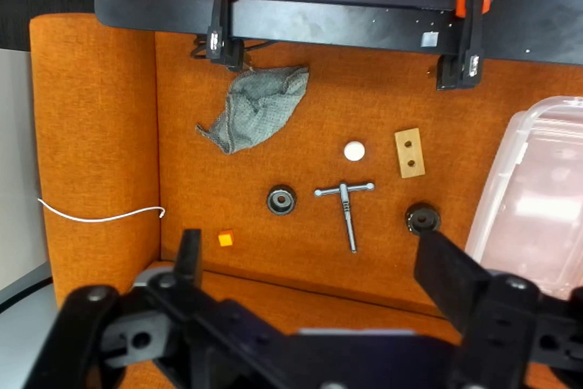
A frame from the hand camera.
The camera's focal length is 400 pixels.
From the image, the width of the grey cloth is estimated at thirteen centimetres.
Based on the photo, the length of the grey cloth is estimated at twenty centimetres.
The wooden block sits seventy-three centimetres from the camera.
The camera's distance to the white ball comes out to seventy-four centimetres.
Between the orange cube at pixel x=226, y=237 and the grey cloth at pixel x=262, y=108, the distance is thirty centimetres.
Of the grey cloth and the orange cube, the more distant from the viewpoint is the orange cube.
Taking depth into account, the wooden block at pixel x=409, y=153 and the black table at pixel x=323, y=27 are thirty-nine centimetres apart.
